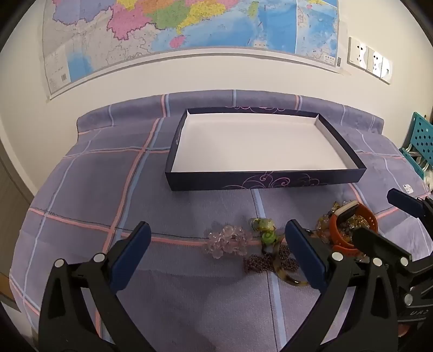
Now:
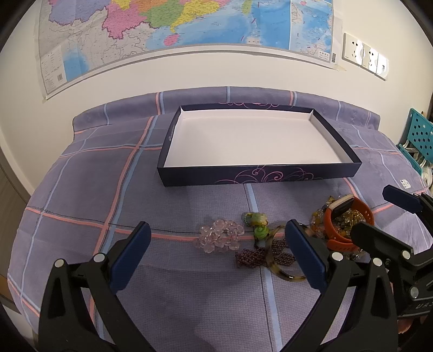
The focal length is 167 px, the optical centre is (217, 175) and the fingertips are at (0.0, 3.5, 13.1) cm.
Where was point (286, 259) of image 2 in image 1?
[293, 264]
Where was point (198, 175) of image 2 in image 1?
[206, 180]
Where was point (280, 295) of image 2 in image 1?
[286, 300]
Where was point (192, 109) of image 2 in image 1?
[199, 112]
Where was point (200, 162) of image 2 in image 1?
[208, 167]
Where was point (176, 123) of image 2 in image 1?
[182, 126]
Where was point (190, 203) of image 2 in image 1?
[198, 209]
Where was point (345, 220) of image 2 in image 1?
[349, 226]
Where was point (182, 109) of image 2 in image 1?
[188, 112]
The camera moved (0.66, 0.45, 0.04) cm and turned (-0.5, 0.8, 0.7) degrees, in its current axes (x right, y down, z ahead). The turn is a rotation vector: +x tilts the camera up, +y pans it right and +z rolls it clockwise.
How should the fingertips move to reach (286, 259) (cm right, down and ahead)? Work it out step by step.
Match in image 1: (293, 264)
Lens distortion: too large to triangulate
Depth ≈ 13.5 cm
Right of the camera ≈ 6.6 cm
Down from the camera ≈ 8.1 cm
Offset = (right, down, depth) - fingertips = (6.6, 8.1, 13.5) - (0.0, 3.5, 13.1) = (6.6, 4.6, 0.4) cm
Between the fingers? no
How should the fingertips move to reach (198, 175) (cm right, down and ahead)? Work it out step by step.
Match in image 1: (206, 180)
Lens distortion: small
With the camera's turn undone = (206, 180) rotated by (0.5, -0.8, -0.7) degrees = (204, 179)
Shift in x = 204 - 198 = 6 px, too small to triangulate
Depth ≈ 19.1 cm
Right of the camera = (x - centre x) · depth / focal length = (198 - 217) · 19.1 / 167 = -2.2 cm
Down from the camera = (y - centre y) · depth / focal length = (175 - 175) · 19.1 / 167 = 0.0 cm
Offset = (right, down, depth) - fingertips = (-2.2, 0.0, 19.1) - (0.0, 3.5, 13.1) = (-2.2, -3.5, 6.0) cm
Between the fingers? no
